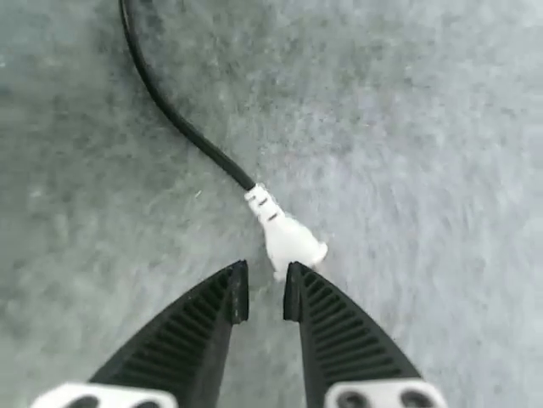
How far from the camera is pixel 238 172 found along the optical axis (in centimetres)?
17.1

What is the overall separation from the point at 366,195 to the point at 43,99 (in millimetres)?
156

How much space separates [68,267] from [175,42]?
0.313ft

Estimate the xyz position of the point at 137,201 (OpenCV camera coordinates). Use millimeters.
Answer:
(-51, 0, 152)

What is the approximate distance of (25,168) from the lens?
0.129 metres

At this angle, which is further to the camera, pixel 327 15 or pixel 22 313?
pixel 327 15

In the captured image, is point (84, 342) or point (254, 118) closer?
point (84, 342)

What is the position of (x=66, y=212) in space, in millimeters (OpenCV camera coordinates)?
(-71, 5, 138)

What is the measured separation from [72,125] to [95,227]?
3.7cm

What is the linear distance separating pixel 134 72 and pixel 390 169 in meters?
0.144

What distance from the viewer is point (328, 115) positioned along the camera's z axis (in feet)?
0.644

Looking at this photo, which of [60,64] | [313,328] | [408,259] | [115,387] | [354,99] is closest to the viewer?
[115,387]

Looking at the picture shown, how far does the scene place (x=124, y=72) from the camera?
0.145 metres

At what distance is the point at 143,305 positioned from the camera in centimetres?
15.7

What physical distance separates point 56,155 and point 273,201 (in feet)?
0.299

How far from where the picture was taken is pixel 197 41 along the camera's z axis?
0.160 meters

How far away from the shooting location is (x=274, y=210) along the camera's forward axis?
0.180 m

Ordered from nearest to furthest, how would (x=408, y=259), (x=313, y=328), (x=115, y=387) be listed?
(x=115, y=387) < (x=313, y=328) < (x=408, y=259)

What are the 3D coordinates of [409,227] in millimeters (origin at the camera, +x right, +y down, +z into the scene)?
(84, 16, 229)

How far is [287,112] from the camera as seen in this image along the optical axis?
185 millimetres

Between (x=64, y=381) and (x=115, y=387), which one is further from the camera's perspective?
(x=64, y=381)

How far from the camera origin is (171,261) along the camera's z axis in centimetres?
16.1

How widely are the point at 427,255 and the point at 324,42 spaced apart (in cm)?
14.0
